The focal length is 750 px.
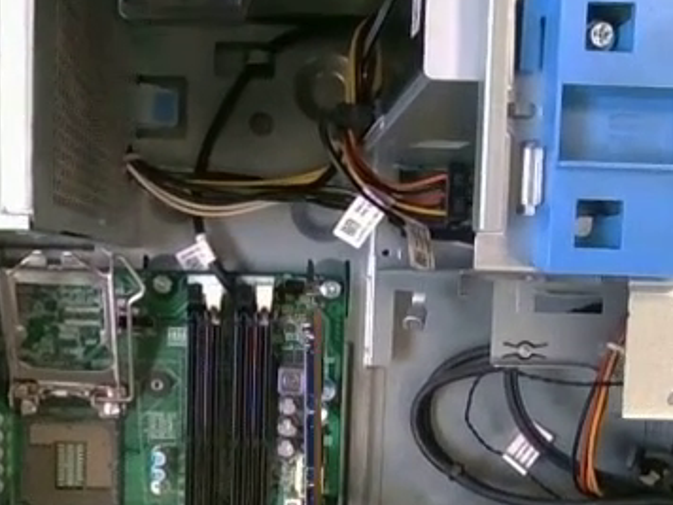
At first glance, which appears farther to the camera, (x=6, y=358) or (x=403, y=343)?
(x=403, y=343)

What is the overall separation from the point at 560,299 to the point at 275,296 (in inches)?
4.38

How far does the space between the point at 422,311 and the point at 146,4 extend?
178mm

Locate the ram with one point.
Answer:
(316, 443)

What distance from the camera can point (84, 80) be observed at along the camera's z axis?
0.751 ft

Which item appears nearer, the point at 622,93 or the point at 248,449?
the point at 622,93

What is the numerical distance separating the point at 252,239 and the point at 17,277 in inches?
3.95

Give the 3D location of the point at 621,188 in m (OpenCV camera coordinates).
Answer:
(0.063, -0.014, 0.177)

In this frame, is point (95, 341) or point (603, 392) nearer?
point (603, 392)

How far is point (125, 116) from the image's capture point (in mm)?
302

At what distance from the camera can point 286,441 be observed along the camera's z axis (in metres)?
0.309

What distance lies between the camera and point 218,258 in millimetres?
327

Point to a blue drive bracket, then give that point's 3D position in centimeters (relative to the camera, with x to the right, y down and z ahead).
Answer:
(630,84), at (6.5, -3.7, 17.7)

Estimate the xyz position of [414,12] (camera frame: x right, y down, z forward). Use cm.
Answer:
(1.9, -6.0, 19.7)

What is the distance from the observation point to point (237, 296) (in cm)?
30.4

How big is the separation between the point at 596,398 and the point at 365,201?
115 mm

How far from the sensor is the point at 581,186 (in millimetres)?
176

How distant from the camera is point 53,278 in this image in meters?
0.290

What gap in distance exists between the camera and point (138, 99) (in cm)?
32.5
